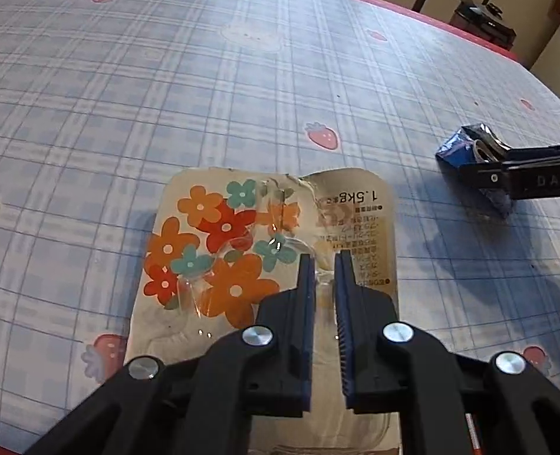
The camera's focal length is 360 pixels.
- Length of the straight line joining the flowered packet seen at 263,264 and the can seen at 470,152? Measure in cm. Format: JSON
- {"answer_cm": 21.0}
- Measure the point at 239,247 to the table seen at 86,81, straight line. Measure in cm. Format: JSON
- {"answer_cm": 19.8}
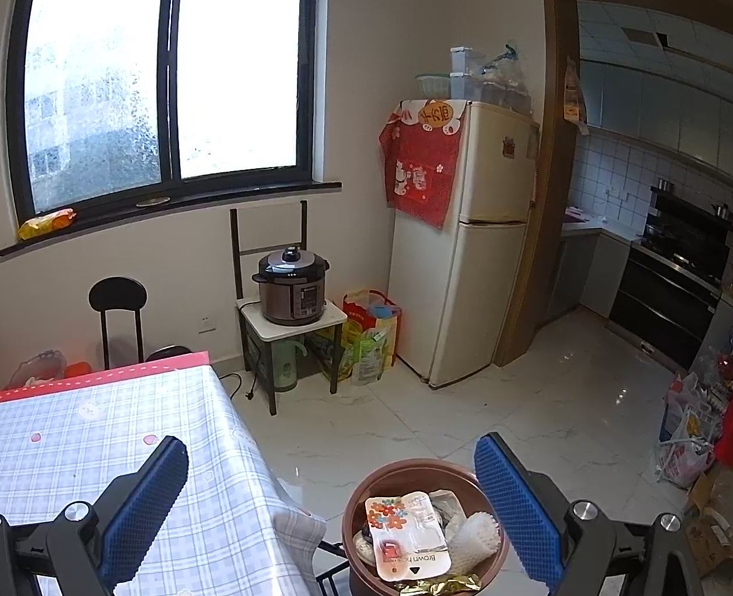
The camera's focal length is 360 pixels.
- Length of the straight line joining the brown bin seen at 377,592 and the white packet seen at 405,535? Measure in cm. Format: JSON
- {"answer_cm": 10.6}
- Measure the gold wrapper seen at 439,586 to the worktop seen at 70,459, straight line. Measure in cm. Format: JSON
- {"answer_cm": 61.7}
